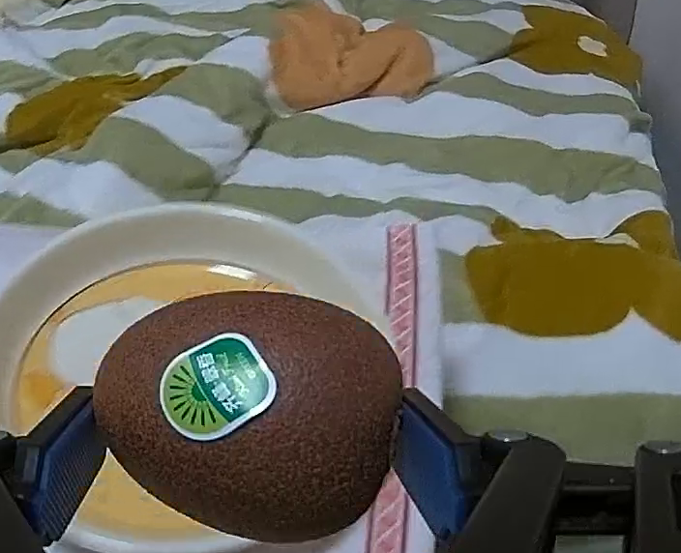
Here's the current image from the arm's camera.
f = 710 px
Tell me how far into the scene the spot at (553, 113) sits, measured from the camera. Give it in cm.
84.7 cm
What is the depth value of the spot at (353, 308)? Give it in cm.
35.5 cm
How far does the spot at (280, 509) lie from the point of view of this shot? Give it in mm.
114 mm
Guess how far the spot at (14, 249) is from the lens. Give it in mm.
404 mm
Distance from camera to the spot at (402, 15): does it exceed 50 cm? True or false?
true
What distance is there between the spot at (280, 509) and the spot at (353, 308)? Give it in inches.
9.5 in
